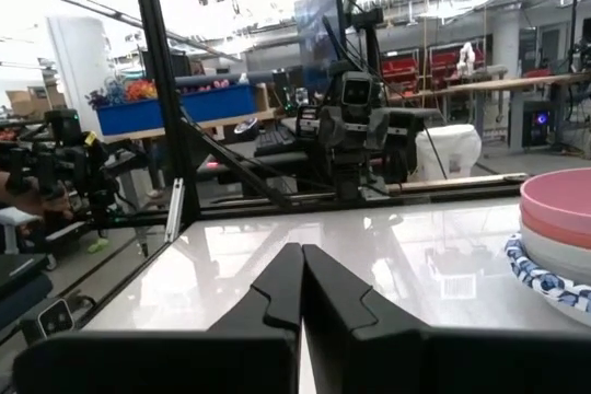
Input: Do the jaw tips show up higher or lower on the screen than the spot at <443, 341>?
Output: The jaw tips are higher in the image.
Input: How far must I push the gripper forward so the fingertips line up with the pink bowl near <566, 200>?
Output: I'd say 0.282 metres.
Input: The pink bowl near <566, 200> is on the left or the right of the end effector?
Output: Confirmed: right.
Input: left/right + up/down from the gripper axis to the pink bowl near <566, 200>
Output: Shift 0.334 metres to the right and 0.085 metres down.
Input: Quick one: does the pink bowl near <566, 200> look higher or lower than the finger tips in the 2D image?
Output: The pink bowl near <566, 200> is higher in the 2D image.
